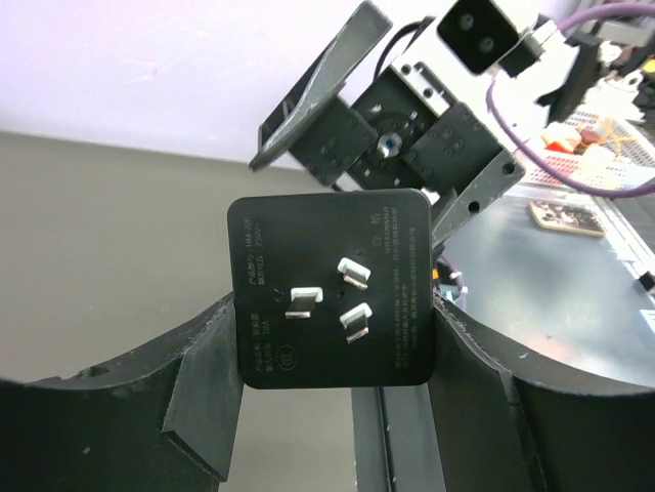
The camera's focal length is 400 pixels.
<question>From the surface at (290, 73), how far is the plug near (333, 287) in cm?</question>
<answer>Approx. 68.0 centimetres</answer>
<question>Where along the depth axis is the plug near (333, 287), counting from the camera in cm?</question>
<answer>Approx. 11.6 centimetres</answer>
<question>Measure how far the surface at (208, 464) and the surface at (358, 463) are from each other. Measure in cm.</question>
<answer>Approx. 38.3 centimetres</answer>
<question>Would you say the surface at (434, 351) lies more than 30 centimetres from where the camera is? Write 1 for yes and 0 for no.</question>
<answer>0</answer>
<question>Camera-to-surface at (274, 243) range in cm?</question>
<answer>Approx. 11.6 centimetres</answer>
